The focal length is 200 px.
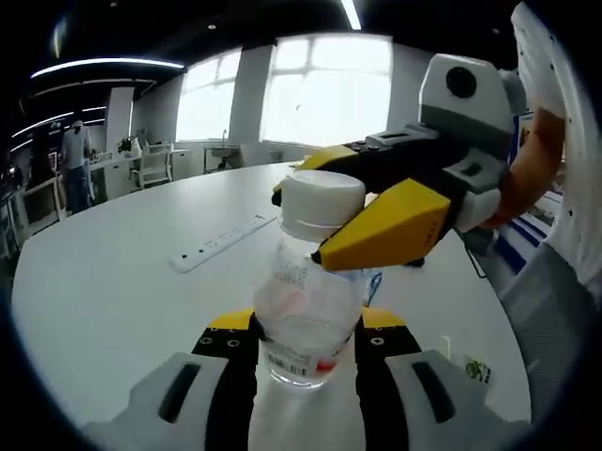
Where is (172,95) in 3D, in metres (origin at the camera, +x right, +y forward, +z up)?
(-3.126, 3.095, 2.987)

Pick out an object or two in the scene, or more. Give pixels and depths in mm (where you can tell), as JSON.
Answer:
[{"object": "clear bottle", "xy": [306, 310]}, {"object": "white table", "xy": [103, 301]}, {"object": "power strip", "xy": [221, 242], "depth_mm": 355}]

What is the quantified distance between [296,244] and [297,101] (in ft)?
9.407

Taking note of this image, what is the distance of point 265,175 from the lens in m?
1.029

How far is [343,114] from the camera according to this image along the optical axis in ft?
7.304

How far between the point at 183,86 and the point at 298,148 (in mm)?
3306

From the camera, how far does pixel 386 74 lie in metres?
1.816

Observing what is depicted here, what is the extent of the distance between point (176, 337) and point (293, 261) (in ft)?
0.637

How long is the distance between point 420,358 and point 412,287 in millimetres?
285

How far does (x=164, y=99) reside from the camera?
3.215 meters

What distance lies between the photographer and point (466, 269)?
358 mm

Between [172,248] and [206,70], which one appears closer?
[172,248]

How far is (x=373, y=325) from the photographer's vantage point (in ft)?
0.281

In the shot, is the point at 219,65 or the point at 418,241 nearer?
the point at 418,241

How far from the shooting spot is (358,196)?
6.8 cm

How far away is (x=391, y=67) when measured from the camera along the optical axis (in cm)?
171.1

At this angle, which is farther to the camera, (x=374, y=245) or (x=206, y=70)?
(x=206, y=70)

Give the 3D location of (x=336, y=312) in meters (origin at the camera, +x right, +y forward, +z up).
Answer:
(0.013, 0.080, -0.039)
